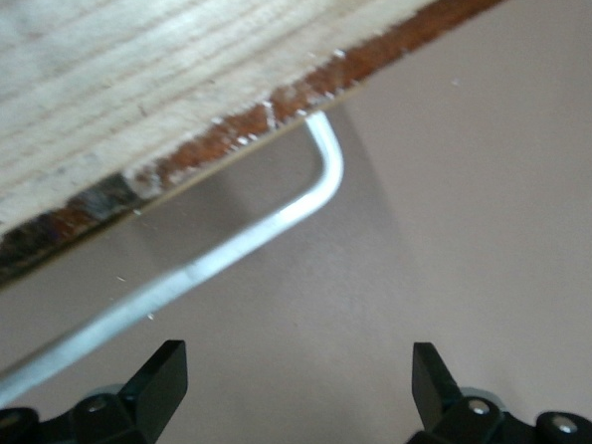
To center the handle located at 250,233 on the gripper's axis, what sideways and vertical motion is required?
1.6 in to the left, then 1.7 in up
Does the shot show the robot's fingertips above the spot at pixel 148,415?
yes
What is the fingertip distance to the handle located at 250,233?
5.2 in
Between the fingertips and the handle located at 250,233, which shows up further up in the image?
the handle located at 250,233
